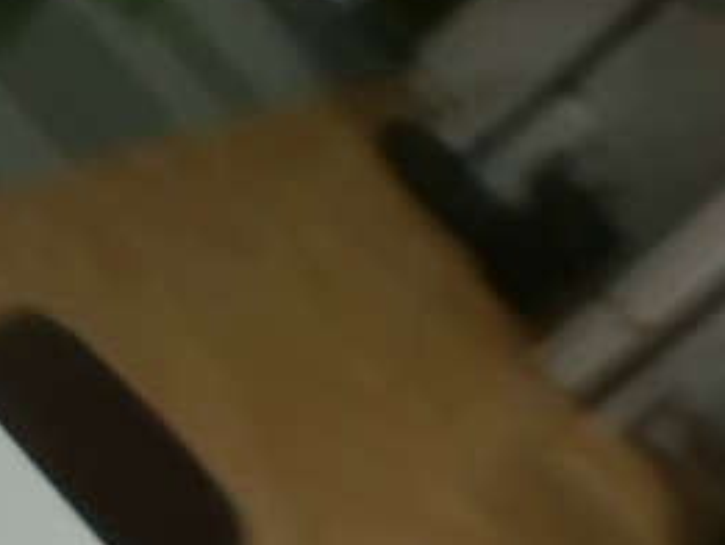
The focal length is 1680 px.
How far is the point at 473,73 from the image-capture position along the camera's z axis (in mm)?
3714

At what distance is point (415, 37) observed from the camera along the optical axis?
3.733m

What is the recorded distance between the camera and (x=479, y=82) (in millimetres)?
3713

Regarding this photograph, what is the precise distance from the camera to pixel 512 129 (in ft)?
12.167

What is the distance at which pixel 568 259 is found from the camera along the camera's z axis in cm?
367.7

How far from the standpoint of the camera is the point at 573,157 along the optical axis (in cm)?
366.5

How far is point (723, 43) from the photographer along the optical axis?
137.98 inches

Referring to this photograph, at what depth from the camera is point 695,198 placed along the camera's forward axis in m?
3.571

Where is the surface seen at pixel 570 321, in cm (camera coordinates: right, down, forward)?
(43.1, 10.2, 359.1)

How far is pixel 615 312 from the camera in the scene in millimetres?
3527
